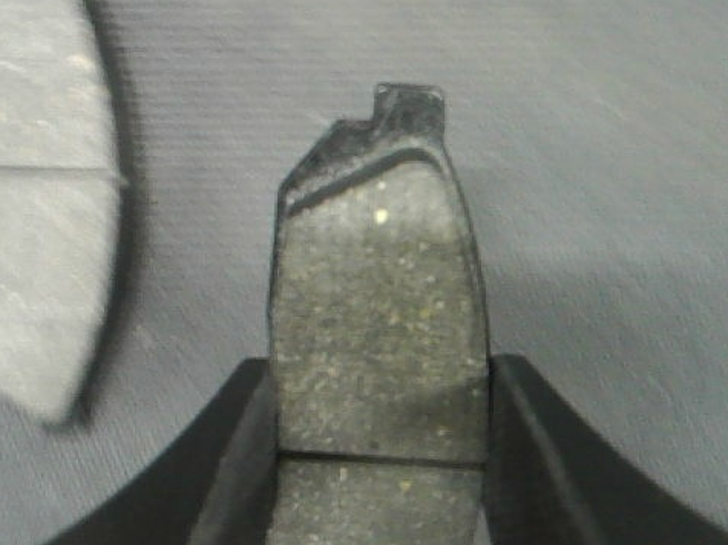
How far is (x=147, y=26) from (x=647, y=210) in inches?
5.00

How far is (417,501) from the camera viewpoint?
11.9cm

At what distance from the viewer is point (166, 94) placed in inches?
7.04

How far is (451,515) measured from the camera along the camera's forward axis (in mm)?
119

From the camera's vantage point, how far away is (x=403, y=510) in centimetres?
11.9

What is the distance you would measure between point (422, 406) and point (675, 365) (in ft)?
0.332

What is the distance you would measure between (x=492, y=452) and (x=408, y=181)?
41 millimetres

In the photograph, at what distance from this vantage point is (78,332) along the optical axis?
6.92 inches

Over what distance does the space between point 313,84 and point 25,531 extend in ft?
0.439

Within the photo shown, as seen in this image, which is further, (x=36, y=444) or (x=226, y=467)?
(x=36, y=444)

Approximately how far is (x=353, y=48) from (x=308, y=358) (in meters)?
0.090

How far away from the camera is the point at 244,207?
183mm

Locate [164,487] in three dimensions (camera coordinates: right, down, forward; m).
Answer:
(-0.021, 0.023, 0.083)

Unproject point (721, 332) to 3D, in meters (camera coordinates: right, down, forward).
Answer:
(0.088, 0.015, 0.188)

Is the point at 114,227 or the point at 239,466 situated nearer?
the point at 239,466

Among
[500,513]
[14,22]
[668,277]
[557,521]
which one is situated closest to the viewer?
[557,521]

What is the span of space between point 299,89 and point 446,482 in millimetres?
100

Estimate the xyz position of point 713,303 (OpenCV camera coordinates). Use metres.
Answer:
(0.086, 0.008, 0.186)

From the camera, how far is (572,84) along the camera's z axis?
17.7cm

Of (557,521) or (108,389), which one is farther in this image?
(108,389)

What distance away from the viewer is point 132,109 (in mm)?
180

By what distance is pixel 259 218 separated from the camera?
18.3cm

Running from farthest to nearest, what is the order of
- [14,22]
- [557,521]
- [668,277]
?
[668,277] > [14,22] > [557,521]
